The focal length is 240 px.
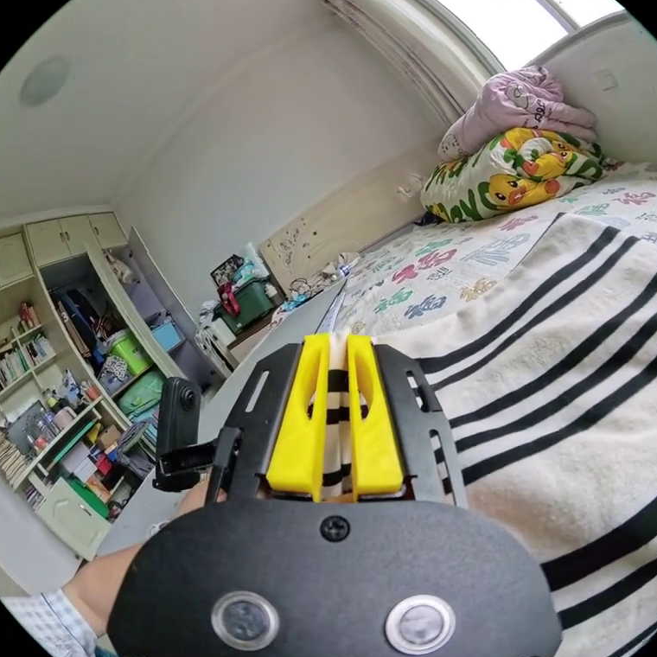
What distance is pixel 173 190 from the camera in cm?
239.3

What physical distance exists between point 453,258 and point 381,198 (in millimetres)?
1896

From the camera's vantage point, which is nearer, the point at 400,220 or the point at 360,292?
the point at 360,292

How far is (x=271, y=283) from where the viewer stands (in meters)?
2.66

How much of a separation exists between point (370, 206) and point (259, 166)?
1.27 meters

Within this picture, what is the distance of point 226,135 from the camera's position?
2.13 m

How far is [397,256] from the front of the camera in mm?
1344

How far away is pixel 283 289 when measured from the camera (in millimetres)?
2617

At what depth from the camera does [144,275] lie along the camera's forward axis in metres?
2.84

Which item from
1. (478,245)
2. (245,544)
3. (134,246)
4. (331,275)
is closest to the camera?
(245,544)

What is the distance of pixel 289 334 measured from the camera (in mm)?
1137

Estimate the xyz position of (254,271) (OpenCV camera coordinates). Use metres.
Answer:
(-0.771, -0.602, 2.450)

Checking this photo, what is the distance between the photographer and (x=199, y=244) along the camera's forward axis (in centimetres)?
263.5

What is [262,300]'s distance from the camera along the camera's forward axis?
2451 mm

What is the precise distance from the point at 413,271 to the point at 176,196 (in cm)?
304.1

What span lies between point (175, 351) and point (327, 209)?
8.760ft

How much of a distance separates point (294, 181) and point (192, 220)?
4.316ft

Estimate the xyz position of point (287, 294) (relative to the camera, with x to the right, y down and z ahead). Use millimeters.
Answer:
(-445, -371, 2613)

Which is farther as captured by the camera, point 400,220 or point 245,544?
point 400,220

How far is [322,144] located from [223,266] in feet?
5.74

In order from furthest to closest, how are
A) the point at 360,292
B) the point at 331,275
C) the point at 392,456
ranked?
the point at 331,275 > the point at 360,292 > the point at 392,456

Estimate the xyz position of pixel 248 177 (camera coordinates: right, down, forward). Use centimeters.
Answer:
(-87.8, -164.9, 231.3)

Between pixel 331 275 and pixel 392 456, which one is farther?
pixel 331 275
